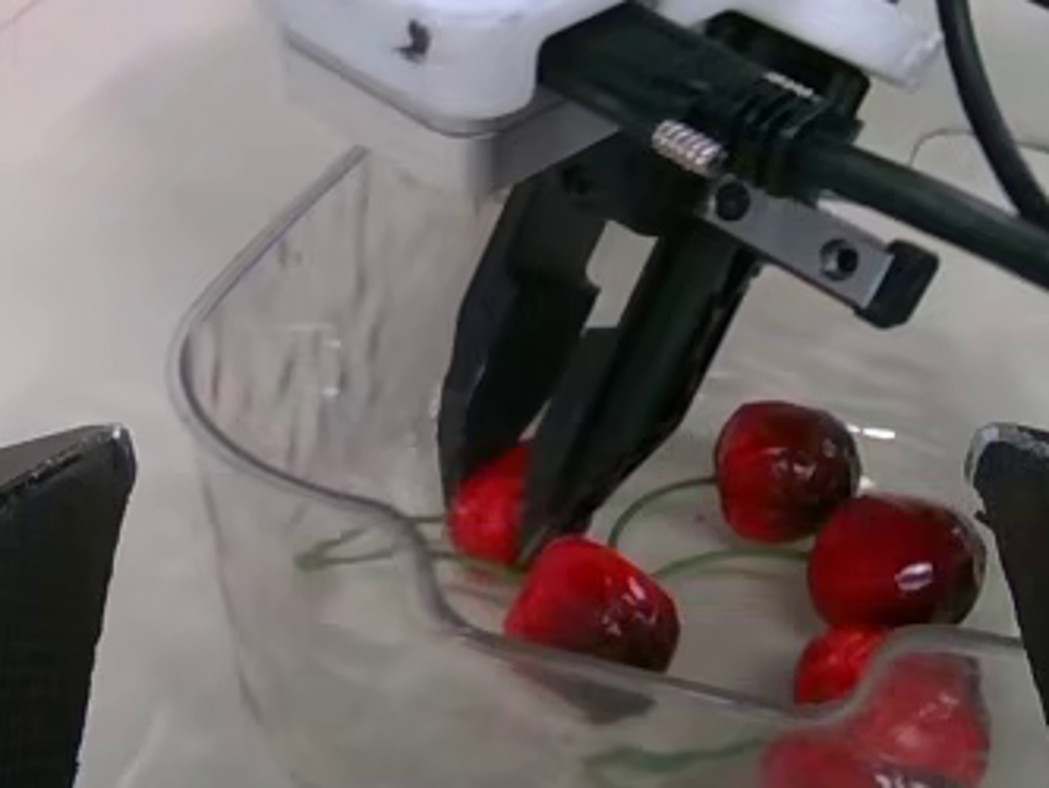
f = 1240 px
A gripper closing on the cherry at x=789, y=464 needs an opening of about 0.028 m.
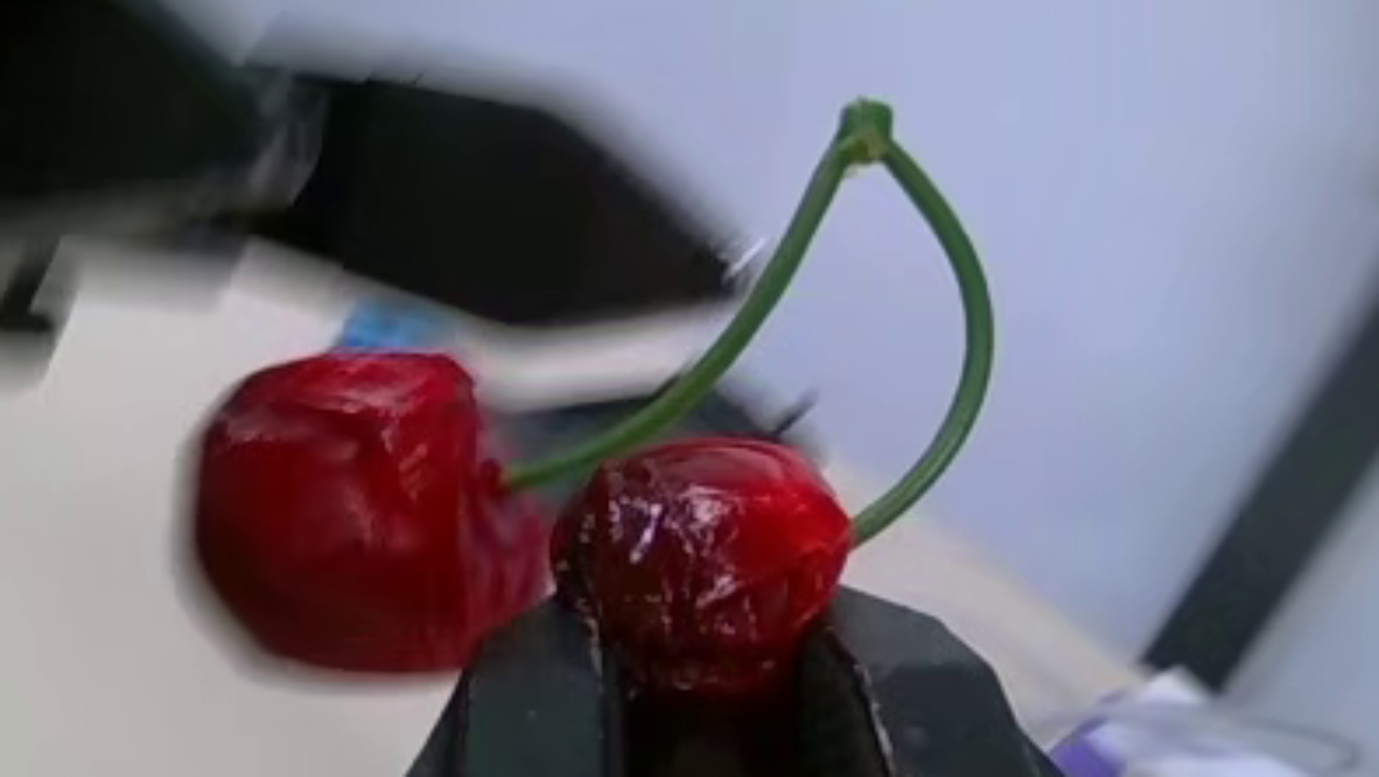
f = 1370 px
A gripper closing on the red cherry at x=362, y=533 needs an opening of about 0.026 m.
